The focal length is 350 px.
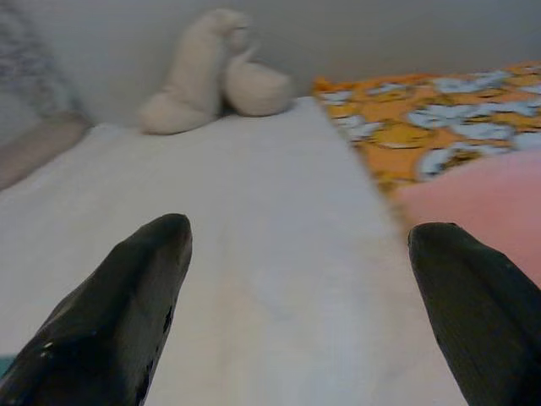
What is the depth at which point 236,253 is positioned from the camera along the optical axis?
0.452 m

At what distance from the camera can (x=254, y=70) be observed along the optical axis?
93.3cm

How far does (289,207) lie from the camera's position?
1.744ft

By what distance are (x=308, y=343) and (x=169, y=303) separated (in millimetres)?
255

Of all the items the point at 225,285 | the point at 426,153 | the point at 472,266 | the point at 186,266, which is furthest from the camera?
the point at 426,153

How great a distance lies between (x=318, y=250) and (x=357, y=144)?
34.2 cm

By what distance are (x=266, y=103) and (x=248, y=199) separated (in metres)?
0.451

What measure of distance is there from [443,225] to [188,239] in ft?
0.243

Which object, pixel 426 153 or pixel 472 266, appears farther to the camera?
pixel 426 153

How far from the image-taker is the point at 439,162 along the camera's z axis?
56.3 centimetres

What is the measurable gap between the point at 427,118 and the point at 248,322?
636 mm

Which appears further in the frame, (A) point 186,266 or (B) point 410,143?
(B) point 410,143

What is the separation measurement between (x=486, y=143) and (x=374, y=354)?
481 millimetres

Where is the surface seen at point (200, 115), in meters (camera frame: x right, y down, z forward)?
(-0.205, -0.250, 0.961)

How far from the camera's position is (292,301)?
1.189ft

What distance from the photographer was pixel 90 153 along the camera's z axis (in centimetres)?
90.2

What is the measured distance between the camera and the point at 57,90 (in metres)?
1.031

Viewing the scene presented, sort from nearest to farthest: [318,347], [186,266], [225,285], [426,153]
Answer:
[186,266]
[318,347]
[225,285]
[426,153]

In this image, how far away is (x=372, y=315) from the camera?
1.083 ft

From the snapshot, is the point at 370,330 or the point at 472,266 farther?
the point at 370,330

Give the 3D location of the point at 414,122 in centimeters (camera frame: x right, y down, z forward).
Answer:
(31.1, -18.2, 75.3)

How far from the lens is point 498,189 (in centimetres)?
29.9

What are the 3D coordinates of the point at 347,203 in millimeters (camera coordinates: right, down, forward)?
(112, -2, 517)
